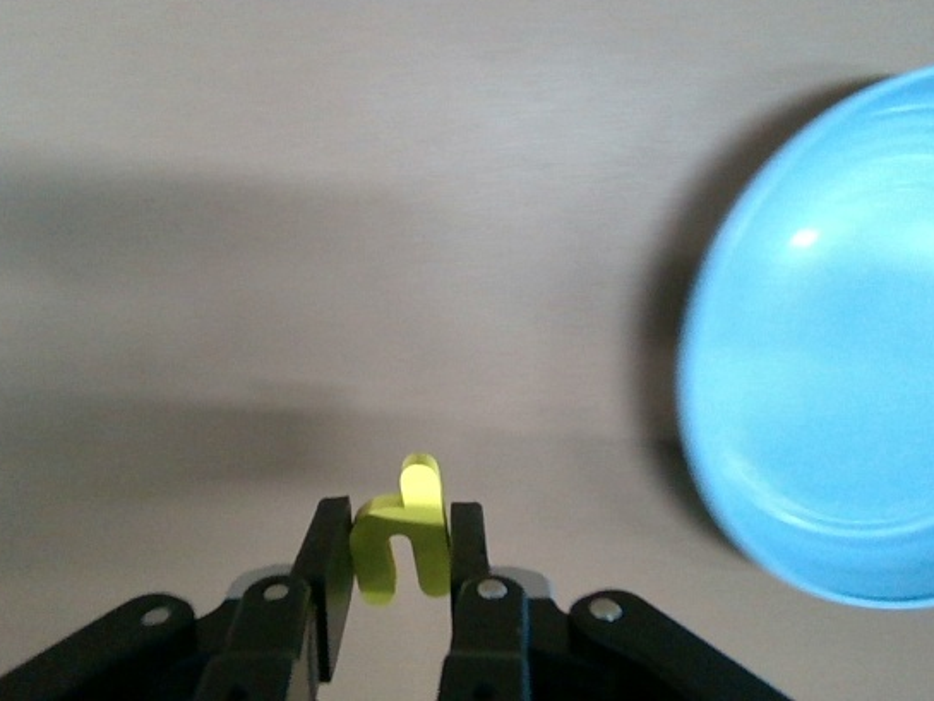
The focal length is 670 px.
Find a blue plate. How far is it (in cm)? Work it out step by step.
Position in the image: (835, 379)
Opposite edges: (833, 108), (833, 599)
Size in pixels = 599 - 108 = 491 px
Real size: about 17.7 cm
Depth = focal length * real size / size in pixels = 670 * 17.7 / 491 = 24.2 cm
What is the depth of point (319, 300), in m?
0.224
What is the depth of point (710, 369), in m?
0.242
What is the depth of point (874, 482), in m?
0.262
